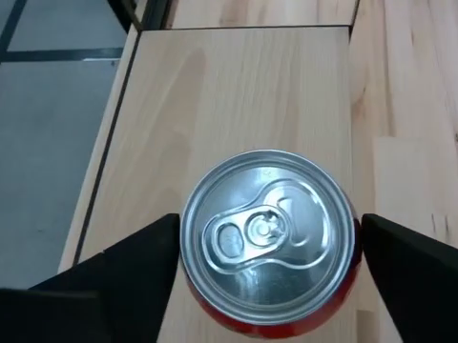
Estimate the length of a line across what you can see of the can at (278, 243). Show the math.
Real size ≈ 5.3 cm
Endpoints: (181, 250), (356, 238)
Size in the image = √((356 - 181)² + (250 - 238)²) = 175 px
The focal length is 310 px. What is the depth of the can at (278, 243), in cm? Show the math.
Depth = focal length × real size / size in the image = 310 × 5.3 / 175 = 9.4 cm
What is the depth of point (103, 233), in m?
0.235
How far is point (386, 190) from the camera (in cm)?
26.0
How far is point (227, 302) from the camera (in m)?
0.088
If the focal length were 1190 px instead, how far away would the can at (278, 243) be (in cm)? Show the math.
Depth = focal length × real size / size in the image = 1190 × 5.3 / 175 = 36.0 cm
